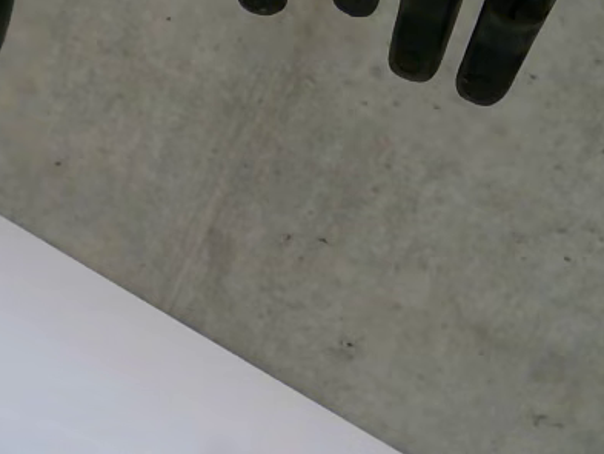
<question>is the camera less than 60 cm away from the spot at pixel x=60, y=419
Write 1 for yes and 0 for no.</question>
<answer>1</answer>
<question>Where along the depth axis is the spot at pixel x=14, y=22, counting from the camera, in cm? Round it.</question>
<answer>Around 74 cm.</answer>
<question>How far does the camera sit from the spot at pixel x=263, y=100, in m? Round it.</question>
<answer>Around 0.67 m.</answer>
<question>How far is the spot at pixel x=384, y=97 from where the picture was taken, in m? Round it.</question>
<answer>About 0.64 m from the camera.</answer>
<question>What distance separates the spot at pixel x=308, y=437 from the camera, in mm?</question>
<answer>Roughly 606 mm.</answer>
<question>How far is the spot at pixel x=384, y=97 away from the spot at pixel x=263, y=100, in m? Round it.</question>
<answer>Just about 0.13 m.</answer>
